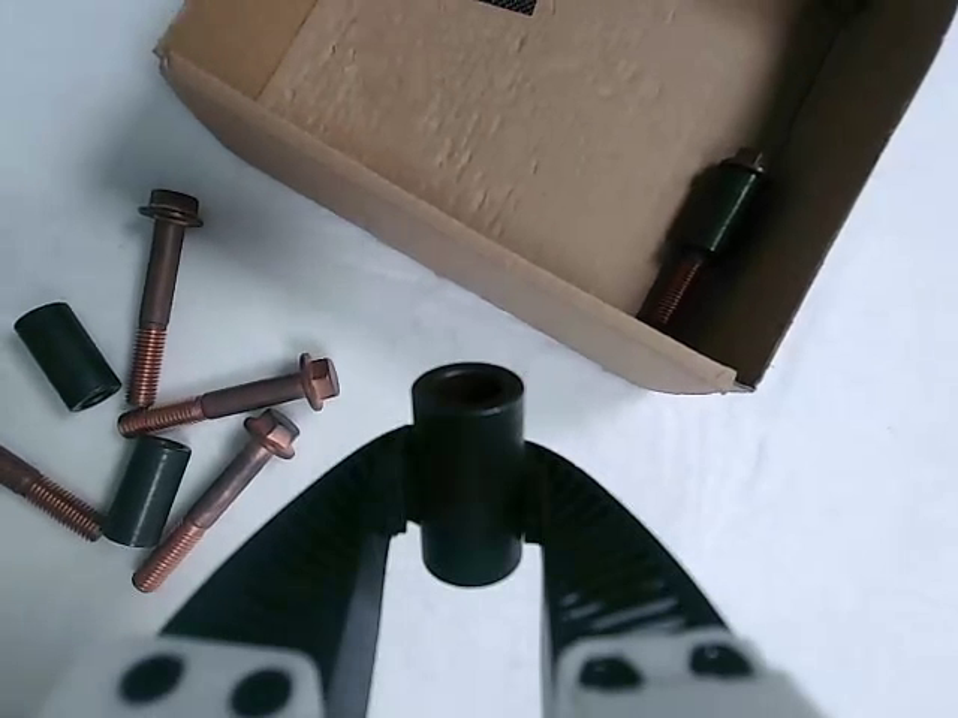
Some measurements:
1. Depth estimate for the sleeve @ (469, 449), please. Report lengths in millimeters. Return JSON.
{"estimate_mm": 118}
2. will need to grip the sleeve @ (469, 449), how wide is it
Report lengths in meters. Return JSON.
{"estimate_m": 0.019}
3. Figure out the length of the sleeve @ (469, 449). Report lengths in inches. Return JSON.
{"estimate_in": 1.7}
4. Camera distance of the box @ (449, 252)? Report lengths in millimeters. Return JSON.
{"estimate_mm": 215}
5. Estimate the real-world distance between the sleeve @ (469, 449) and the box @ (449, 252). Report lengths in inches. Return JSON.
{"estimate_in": 4.3}
